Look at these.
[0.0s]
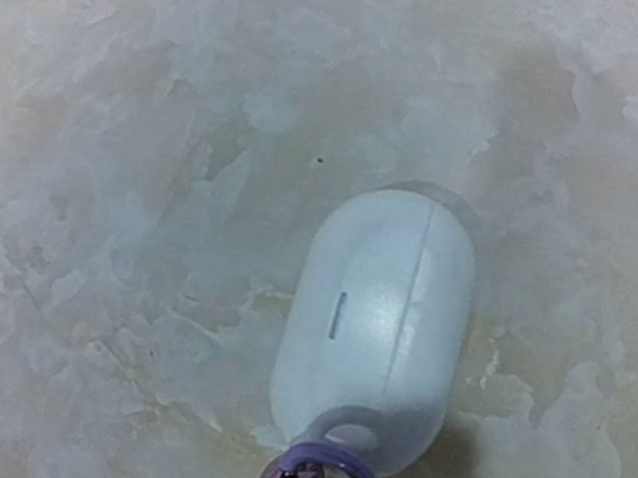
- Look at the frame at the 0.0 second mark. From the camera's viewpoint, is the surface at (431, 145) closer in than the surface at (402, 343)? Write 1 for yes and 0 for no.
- 0
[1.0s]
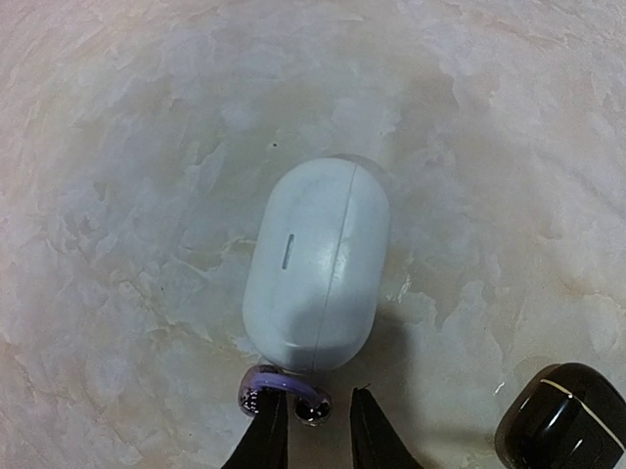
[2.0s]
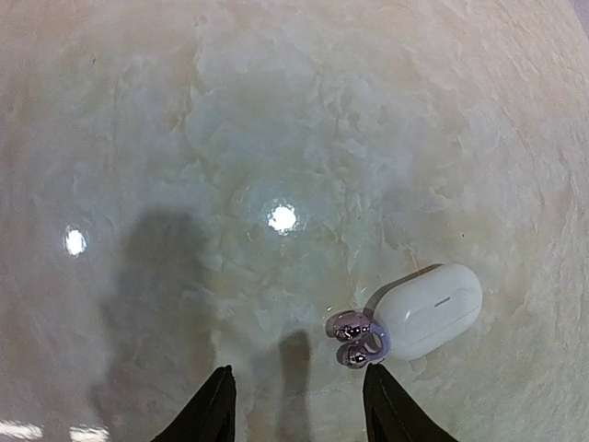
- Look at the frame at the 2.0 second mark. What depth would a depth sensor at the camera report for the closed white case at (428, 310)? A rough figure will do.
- 13 cm
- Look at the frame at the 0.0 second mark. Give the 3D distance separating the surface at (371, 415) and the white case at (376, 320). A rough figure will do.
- 2 cm
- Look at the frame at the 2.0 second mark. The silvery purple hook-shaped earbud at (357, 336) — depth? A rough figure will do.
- 14 cm
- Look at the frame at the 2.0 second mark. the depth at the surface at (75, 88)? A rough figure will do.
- 13 cm
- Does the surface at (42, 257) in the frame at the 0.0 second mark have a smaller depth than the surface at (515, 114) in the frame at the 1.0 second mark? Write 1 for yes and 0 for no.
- 0
